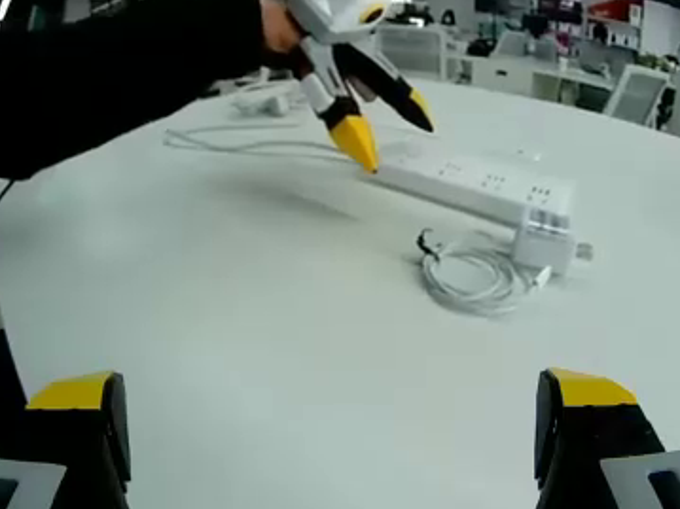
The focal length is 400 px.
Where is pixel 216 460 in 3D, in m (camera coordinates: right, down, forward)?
(-0.053, 0.092, 0.154)

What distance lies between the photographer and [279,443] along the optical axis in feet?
0.540

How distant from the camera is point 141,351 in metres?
0.207

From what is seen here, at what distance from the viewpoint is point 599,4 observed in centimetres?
366.3

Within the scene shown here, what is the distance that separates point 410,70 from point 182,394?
102.20 inches

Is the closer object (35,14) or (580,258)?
(580,258)

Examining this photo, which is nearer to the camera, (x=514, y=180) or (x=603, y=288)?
(x=603, y=288)

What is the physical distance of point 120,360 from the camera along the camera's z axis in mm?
198

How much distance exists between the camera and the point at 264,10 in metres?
0.293

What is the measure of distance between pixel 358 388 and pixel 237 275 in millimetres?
126

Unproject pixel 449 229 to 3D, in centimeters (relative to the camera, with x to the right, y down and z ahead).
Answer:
(9.3, -2.0, 33.1)

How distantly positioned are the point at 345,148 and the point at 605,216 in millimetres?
278

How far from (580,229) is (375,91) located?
247mm

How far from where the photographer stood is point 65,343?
20.3 centimetres

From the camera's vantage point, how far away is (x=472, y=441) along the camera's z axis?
0.533 ft

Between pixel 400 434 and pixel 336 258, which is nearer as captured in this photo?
pixel 400 434

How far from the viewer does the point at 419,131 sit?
599 mm

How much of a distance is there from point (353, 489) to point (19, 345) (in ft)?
0.715

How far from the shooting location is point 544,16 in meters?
3.890

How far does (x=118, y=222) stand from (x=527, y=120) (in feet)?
2.393

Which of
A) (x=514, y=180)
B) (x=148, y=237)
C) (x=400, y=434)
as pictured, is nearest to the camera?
(x=400, y=434)

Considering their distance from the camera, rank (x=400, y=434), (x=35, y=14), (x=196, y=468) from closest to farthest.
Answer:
(x=196, y=468), (x=400, y=434), (x=35, y=14)

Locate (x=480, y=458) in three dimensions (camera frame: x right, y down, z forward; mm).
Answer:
(62, 92, 154)
